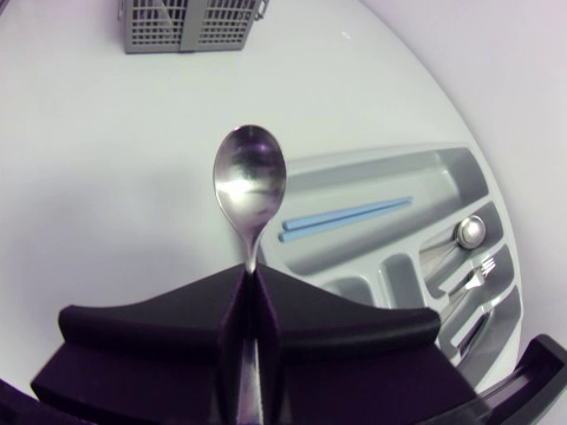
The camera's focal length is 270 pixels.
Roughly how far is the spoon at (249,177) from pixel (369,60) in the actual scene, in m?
0.433
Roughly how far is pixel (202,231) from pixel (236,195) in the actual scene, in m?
0.107
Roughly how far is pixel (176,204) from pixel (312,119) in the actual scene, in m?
0.173
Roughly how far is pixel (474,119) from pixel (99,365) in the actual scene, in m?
0.718
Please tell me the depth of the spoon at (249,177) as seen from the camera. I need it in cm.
9.6
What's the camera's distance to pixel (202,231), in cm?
19.2
